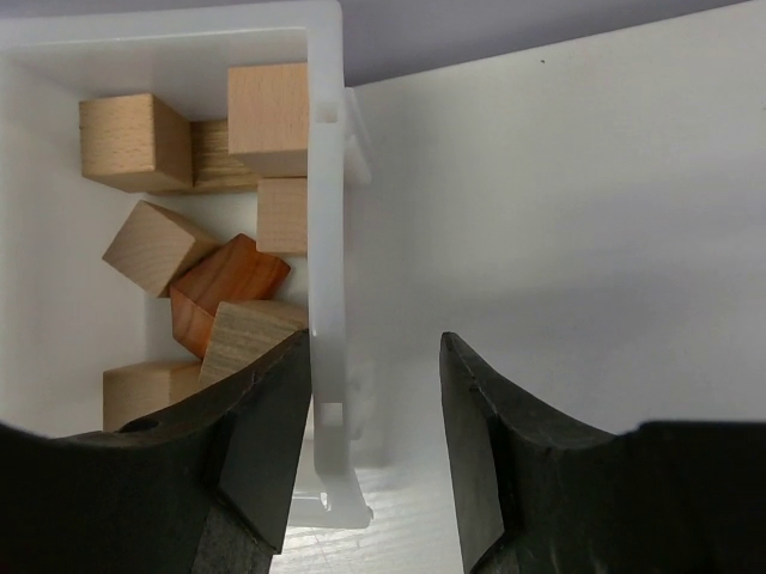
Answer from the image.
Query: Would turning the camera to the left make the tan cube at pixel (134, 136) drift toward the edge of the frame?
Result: No
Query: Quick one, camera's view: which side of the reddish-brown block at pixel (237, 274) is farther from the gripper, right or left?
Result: Left
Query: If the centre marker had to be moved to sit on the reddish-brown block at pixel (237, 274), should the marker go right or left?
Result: Left
